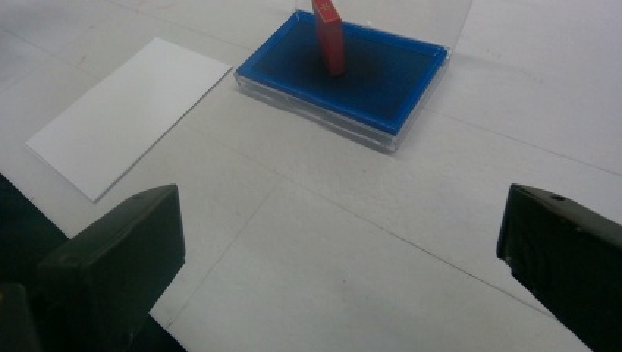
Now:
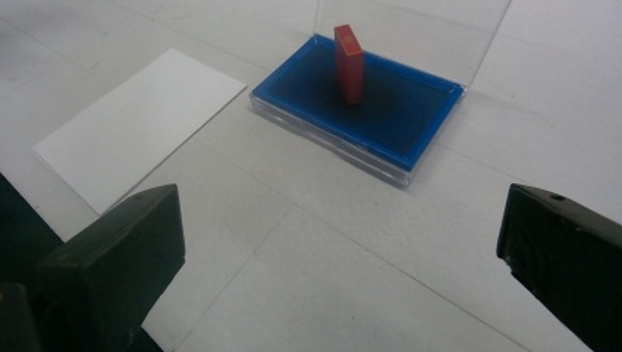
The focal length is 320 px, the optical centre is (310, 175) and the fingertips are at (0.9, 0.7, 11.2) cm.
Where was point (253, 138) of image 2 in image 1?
[240, 117]
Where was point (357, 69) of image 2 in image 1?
[336, 37]
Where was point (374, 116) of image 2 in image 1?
[359, 85]
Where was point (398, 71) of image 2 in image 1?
[381, 39]
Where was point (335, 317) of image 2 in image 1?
[326, 282]
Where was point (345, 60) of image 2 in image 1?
[324, 29]
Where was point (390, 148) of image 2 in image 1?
[376, 115]
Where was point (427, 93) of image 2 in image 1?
[411, 58]
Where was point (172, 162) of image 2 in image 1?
[162, 145]
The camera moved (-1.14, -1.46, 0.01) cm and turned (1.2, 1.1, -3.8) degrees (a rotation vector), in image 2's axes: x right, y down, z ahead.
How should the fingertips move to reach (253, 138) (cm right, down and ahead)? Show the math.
In image 1: (240, 117)
Lens distortion: small
Corrected for the turn = (240, 117) rotated by (-1.2, -1.1, 3.8) degrees = (238, 119)
Parallax in y = 119 − 138 = -19 px
Pixels from centre = 119 − 175 = -56 px
Depth = (focal length × move down − pixels from centre × move ahead) / parallax = (320 × (-1.46) − (-56) × 0.01) / (-19) = (-467.2 − (-0.56)) / (-19) = -466.64 / (-19) = 24.6 cm
Right of the camera = (x − centre x) × depth / focal length = (253 − 310) × 24.6 / 320 = -4.4 cm
Down from the camera = (y − centre y) × depth / focal length = (138 − 175) × 24.6 / 320 = -2.8 cm
From the fingertips = (right, down, depth) − fingertips = (-4.4, -2.8, 24.6) − (0.9, 0.7, 11.2) = (-5.3, -3.5, 13.4) cm
Is that point where the fingertips would close? no
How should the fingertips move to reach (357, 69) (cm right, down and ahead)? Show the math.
In image 1: (336, 37)
Lens distortion: small
Corrected for the turn = (336, 37) rotated by (-1.2, -1.1, 3.8) degrees = (338, 47)
Parallax in y = 47 − 69 = -22 px
Pixels from centre = 47 − 175 = -128 px
Depth = (focal length × move down − pixels from centre × move ahead) / parallax = (320 × (-1.46) − (-128) × 0.01) / (-22) = (-467.2 − (-1.28)) / (-22) = -465.92 / (-22) = 21.2 cm
Right of the camera = (x − centre x) × depth / focal length = (357 − 310) × 21.2 / 320 = 3.1 cm
Down from the camera = (y − centre y) × depth / focal length = (69 − 175) × 21.2 / 320 = -7.0 cm
From the fingertips = (right, down, depth) − fingertips = (3.1, -7.0, 21.2) − (0.9, 0.7, 11.2) = (2.2, -7.7, 10.0) cm
Is that point where the fingertips would close? no
